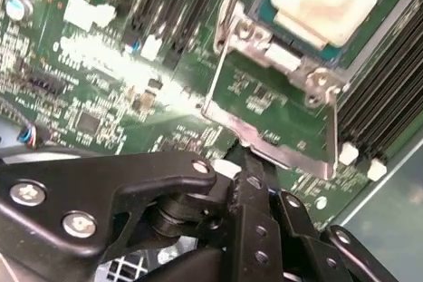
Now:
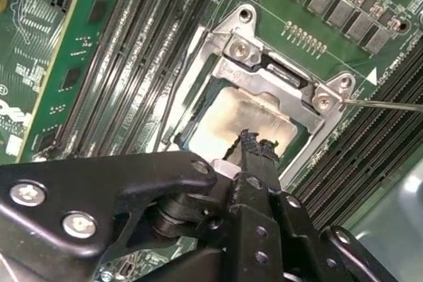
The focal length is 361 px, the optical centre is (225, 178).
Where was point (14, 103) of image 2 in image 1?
out of view
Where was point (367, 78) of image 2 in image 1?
out of view
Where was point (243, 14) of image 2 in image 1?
out of view
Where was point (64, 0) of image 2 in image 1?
out of view
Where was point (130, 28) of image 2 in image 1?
out of view
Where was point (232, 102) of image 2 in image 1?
out of view
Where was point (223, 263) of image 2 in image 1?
on the gripper
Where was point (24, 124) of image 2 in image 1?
out of view
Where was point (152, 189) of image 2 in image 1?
on the gripper
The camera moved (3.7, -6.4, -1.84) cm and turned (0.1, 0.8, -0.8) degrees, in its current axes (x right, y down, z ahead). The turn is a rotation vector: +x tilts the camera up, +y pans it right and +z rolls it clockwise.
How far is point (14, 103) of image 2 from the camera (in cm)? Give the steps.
Same point in image 1: out of view, so can't triangulate
Estimated depth ≈ 17.4 cm
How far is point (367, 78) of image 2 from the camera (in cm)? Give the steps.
Same point in image 1: out of view, so can't triangulate
Estimated depth ≈ 16.7 cm
